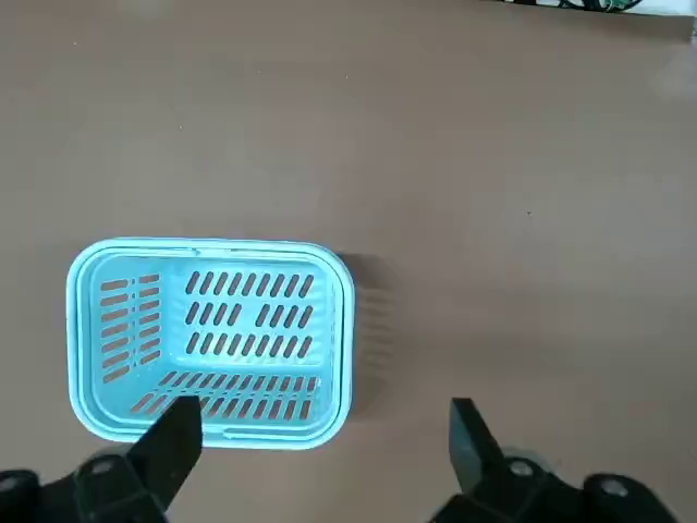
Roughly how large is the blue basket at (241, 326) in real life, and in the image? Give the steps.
Physical span ≈ 32.1 cm
Edge pixels: (67, 339), (351, 347)
Apparent span = √((351 - 67)² + (347 - 339)²) = 284 px
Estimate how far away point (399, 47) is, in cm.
61.4
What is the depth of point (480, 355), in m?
0.649
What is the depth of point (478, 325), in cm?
64.5
